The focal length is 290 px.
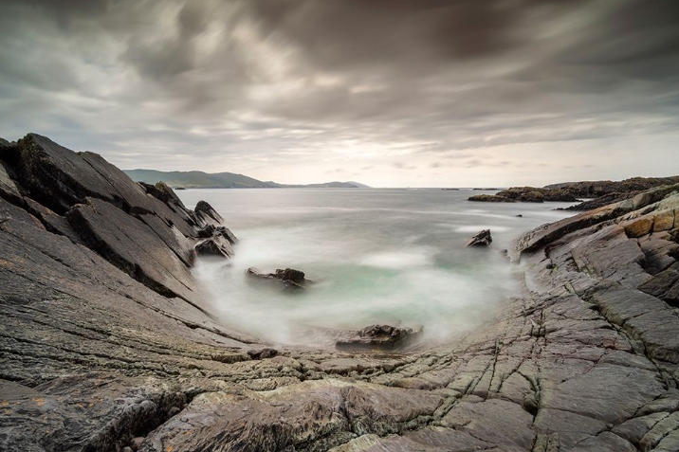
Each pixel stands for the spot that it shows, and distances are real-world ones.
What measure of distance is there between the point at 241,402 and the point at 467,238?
32.7 metres

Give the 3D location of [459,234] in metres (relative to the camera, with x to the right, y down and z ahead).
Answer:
(15.04, 1.12, 36.13)

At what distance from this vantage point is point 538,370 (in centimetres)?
750

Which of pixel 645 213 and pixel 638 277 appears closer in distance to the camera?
pixel 638 277

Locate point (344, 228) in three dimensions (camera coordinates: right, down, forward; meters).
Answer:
(0.77, 0.47, 41.90)

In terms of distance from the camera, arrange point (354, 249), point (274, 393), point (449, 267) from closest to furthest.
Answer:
point (274, 393)
point (449, 267)
point (354, 249)

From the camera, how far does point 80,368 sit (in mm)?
4559

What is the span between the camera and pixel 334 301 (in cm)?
1602

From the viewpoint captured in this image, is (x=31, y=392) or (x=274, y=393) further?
(x=274, y=393)

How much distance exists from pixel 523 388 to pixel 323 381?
15.5 ft

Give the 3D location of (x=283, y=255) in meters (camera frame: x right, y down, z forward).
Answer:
(-4.98, 2.63, 25.53)

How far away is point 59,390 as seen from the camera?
12.9ft

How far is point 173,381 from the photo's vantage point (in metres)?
4.97

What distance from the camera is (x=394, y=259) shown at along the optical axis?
24.7m

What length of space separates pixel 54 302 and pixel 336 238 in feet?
95.7

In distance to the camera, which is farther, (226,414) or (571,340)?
(571,340)

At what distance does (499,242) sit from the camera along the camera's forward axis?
93.4 feet

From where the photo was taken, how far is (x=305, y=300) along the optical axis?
1589 cm

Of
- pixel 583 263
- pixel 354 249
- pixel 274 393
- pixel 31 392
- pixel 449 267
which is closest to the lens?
pixel 31 392

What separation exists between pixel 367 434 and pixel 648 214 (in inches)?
699

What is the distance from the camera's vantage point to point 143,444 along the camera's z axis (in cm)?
369

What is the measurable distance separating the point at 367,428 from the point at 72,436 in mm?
4047

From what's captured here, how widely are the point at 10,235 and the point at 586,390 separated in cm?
1356
